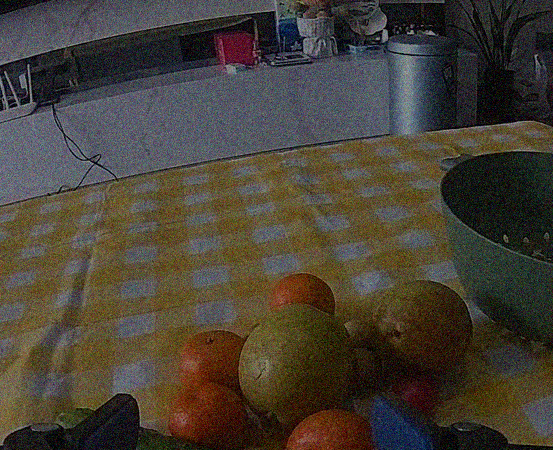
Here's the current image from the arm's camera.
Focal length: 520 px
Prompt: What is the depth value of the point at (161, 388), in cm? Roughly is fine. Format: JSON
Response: {"estimate_cm": 33}

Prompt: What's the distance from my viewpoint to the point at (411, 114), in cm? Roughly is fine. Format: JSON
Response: {"estimate_cm": 176}

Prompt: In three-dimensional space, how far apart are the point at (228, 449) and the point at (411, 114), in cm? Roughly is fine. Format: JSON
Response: {"estimate_cm": 166}

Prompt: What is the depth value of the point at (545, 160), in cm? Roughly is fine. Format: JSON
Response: {"estimate_cm": 42}

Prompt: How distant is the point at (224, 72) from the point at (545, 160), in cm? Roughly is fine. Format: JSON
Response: {"estimate_cm": 155}

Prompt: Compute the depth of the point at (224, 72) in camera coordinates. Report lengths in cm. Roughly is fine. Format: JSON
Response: {"estimate_cm": 183}

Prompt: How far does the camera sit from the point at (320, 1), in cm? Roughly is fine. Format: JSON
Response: {"estimate_cm": 187}

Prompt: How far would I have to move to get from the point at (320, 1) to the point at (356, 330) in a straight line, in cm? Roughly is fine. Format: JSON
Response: {"estimate_cm": 181}

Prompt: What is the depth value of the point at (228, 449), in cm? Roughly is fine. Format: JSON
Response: {"estimate_cm": 26}

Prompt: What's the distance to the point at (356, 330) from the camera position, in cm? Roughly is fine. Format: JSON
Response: {"estimate_cm": 33}

